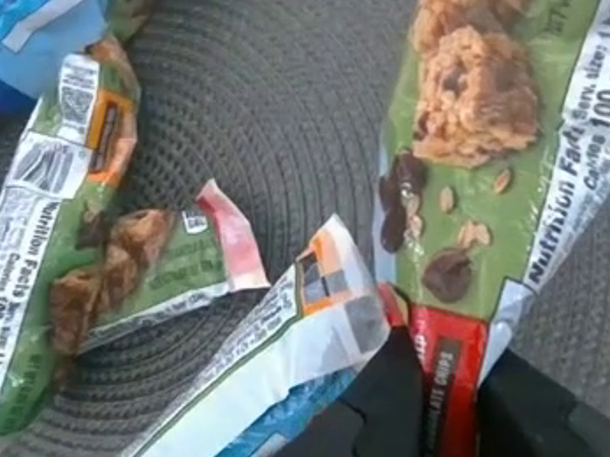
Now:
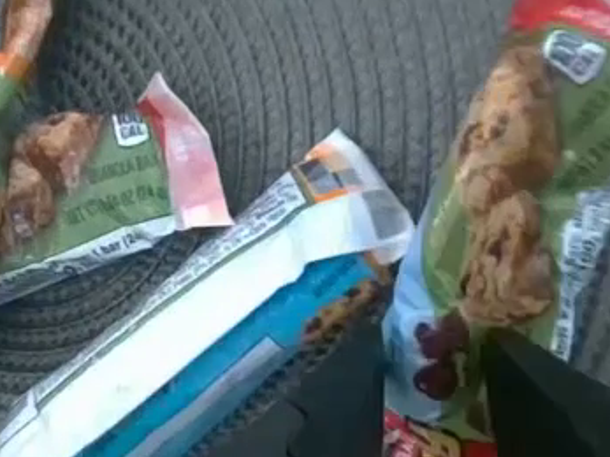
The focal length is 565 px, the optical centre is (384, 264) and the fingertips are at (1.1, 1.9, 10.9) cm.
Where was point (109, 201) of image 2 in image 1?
[180, 272]
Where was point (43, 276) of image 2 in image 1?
[126, 328]
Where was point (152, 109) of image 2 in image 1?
[207, 205]
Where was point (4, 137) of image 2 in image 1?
[103, 229]
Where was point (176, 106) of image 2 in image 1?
[225, 202]
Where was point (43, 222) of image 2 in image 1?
[130, 288]
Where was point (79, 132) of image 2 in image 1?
[158, 224]
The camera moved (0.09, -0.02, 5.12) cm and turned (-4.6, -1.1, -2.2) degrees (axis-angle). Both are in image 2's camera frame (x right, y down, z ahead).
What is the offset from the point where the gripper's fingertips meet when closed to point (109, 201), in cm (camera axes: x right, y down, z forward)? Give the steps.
Match in image 1: (180, 272)
Lens distortion: small
With the camera's turn undone = (180, 272) rotated by (4.6, 1.1, 2.2) degrees = (192, 219)
Disparity in x = 192 - 109 = 83 px
Pixels from centre = 192 - 384 = -192 px
Depth = (focal length × move right - pixels from centre × move ahead) / disparity = (565 × 0.09 - (-192) × 5.12) / 83 = (50.85 - (-983.04)) / 83 = 1033.89 / 83 = 12.5 cm
Right of the camera = (x - centre x) × depth / focal length = (109 - 384) × 12.5 / 565 = -6.1 cm
Down from the camera = (y - centre y) × depth / focal length = (201 - 264) × 12.5 / 565 = -1.4 cm
Offset = (right, down, depth) - fingertips = (-6.1, -1.4, 12.5) - (1.1, 1.9, 10.9) = (-7.2, -3.3, 1.6) cm
If I closed now, would that point be between the fingertips? no
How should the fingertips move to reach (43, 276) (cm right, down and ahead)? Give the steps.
Match in image 1: (126, 328)
Lens distortion: small
With the camera's turn undone = (126, 328) rotated by (4.6, 1.1, 2.2) degrees = (139, 272)
Disparity in x = 139 - 43 = 96 px
Pixels from centre = 139 - 384 = -245 px
Depth = (focal length × move right - pixels from centre × move ahead) / disparity = (565 × 0.09 - (-245) × 5.12) / 96 = (50.85 - (-1254.4)) / 96 = 1305.25 / 96 = 13.6 cm
Right of the camera ≈ -8.4 cm
Down from the camera ≈ 0.3 cm
Offset = (right, down, depth) - fingertips = (-8.4, 0.3, 13.6) - (1.1, 1.9, 10.9) = (-9.5, -1.6, 2.7) cm
If I closed now, would that point be between the fingertips? no
